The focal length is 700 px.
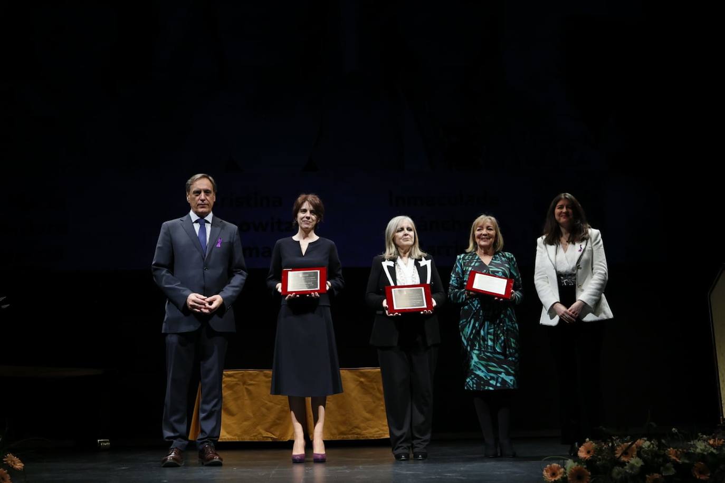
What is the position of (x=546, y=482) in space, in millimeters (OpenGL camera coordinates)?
(643, -842, -2443)

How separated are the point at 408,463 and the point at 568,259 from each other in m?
1.60

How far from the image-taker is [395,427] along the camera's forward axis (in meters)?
4.27

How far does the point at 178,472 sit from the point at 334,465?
2.92 ft

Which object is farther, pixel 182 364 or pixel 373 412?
pixel 373 412

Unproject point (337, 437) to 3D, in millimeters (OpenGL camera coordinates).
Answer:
(-184, -1478, -5254)

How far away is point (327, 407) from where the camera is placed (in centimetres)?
530

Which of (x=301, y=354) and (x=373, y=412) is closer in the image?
(x=301, y=354)

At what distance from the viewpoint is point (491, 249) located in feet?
14.8

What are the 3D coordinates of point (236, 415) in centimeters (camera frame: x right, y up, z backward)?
(-95, -132, -527)

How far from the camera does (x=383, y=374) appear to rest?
4305 millimetres

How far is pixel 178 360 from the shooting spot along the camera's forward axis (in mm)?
4039

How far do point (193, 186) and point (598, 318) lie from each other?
260cm

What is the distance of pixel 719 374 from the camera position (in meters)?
5.79

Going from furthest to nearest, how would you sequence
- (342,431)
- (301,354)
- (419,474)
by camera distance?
(342,431) → (301,354) → (419,474)

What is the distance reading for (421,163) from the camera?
5.70 m

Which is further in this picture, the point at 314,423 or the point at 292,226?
the point at 292,226

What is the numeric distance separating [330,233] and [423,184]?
854 mm

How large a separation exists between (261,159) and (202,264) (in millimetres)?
1714

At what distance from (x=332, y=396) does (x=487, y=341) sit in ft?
4.94

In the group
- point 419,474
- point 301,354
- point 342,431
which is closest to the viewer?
point 419,474

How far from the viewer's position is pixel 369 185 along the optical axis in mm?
5699

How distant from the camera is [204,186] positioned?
4.25 meters
